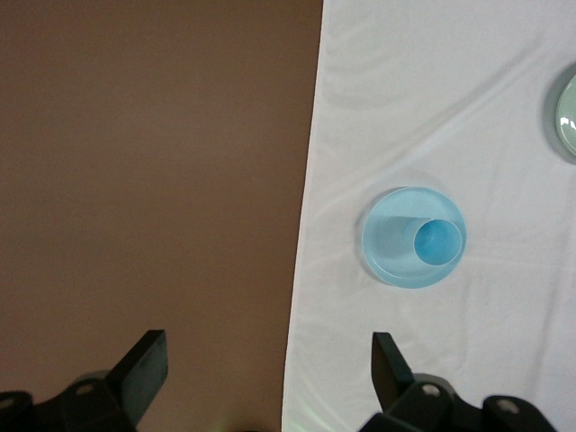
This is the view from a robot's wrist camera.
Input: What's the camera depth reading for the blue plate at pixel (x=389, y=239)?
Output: 63.3 cm
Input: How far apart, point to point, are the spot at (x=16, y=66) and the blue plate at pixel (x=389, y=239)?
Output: 73.4 cm
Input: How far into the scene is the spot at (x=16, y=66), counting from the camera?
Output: 61.5 cm
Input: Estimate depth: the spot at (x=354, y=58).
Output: 59.5 cm
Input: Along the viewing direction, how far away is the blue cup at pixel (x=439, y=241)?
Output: 58.7 cm
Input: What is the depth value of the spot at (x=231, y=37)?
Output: 59.7 cm
